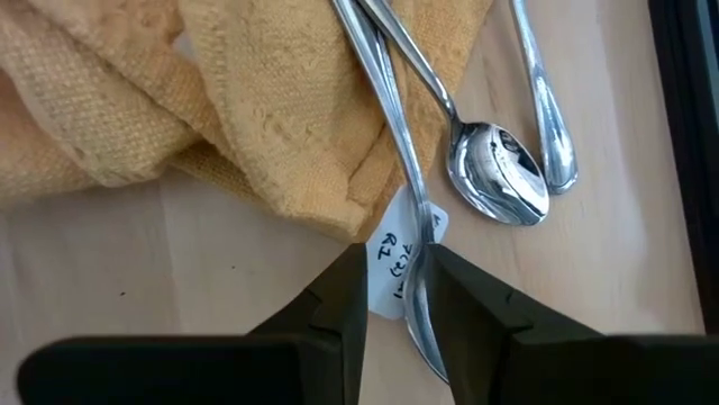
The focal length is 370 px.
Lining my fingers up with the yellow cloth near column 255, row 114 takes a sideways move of 3.8 cm to the left.
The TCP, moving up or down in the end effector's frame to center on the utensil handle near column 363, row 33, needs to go 6.6 cm up.
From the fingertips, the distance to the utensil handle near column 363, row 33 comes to 8.1 cm.
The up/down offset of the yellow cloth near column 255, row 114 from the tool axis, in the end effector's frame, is 4.3 cm up.
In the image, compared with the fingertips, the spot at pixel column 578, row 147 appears higher.
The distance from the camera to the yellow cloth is 10.2 cm.
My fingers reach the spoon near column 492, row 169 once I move 4.5 cm to the right, 1.6 cm up and 4.9 cm forward.
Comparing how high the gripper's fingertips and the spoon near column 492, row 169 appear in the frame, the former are lower.
